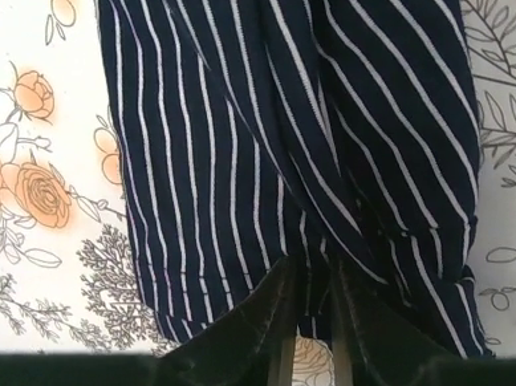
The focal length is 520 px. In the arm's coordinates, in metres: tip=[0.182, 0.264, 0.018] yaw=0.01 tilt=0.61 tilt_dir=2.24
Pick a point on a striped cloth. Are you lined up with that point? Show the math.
Striped cloth: at (293, 104)
Going straight down, the gripper lands at: (313, 269)
Gap right in the picture ≈ 0.001 m
Gap up in the picture ≈ 0.050 m
Picture right, in the arm's axes = (cos(yaw), sin(yaw)) = (cos(0.01), sin(0.01)) = (1.000, 0.010)
Picture up, in the arm's axes = (-sin(yaw), cos(yaw)) = (-0.010, 1.000)
Move = gap right × picture right + gap up × picture up = 0.001 × (1.000, 0.010) + 0.050 × (-0.010, 1.000) = (0.001, 0.050) m
Target = tip + move = (0.182, 0.264) + (0.001, 0.050) = (0.183, 0.314) m
Length of the move = √(0.001² + 0.050²) = 0.050 m
Lined up (within 0.02 m)? 0.050 ≥ 0.02, so no
